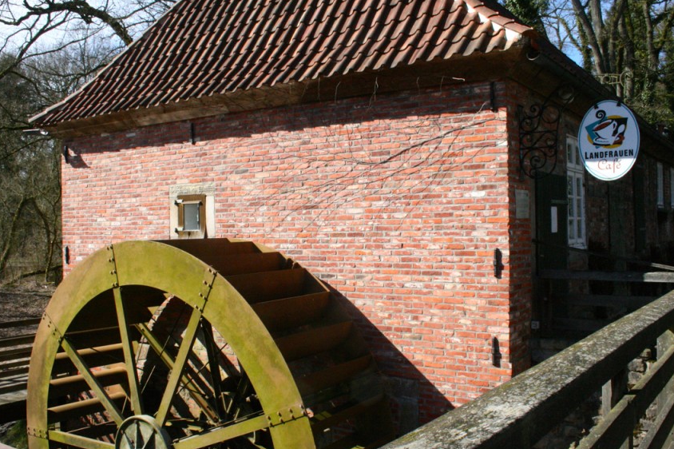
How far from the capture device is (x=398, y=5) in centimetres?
633

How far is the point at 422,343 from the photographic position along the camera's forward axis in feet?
19.6

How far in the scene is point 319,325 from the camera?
625 cm

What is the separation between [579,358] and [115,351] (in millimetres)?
7002

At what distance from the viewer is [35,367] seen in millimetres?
6983

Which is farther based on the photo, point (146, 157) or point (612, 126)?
point (146, 157)

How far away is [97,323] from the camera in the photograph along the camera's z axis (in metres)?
7.20

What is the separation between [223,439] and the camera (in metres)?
5.40

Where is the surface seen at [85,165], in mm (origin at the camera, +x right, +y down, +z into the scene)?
(-3337, -777, 8638)

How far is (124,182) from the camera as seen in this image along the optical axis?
8257 millimetres

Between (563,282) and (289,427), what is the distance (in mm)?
3458

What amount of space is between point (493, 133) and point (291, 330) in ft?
8.51

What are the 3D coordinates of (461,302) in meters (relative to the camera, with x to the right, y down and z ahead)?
(1.09, 0.68, 5.77)

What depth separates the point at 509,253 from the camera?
5.59m

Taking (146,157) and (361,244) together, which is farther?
(146,157)

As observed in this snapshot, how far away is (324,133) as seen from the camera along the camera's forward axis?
21.5 feet

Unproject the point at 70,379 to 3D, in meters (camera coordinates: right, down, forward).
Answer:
(-2.98, 1.74, 7.29)

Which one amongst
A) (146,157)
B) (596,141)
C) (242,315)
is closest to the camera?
(242,315)

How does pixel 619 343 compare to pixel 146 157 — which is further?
pixel 146 157

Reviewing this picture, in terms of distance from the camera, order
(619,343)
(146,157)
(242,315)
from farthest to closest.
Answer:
(146,157) > (242,315) > (619,343)

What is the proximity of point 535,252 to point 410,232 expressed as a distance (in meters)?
1.30

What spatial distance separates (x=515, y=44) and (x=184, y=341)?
371 cm

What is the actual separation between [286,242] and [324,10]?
2.50m
